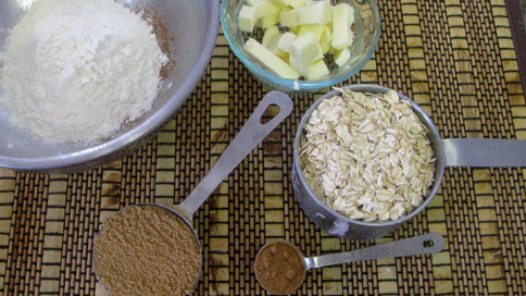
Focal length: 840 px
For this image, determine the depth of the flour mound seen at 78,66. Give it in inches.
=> That's 19.8 inches.
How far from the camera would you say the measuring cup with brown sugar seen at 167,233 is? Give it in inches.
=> Around 19.2 inches.
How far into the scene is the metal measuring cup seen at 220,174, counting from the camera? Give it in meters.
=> 0.497 meters.
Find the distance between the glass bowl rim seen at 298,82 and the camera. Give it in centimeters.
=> It's roughly 51.0 centimeters from the lens.
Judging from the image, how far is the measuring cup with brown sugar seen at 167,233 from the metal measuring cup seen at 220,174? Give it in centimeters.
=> Roughly 4.6 centimeters in a straight line.
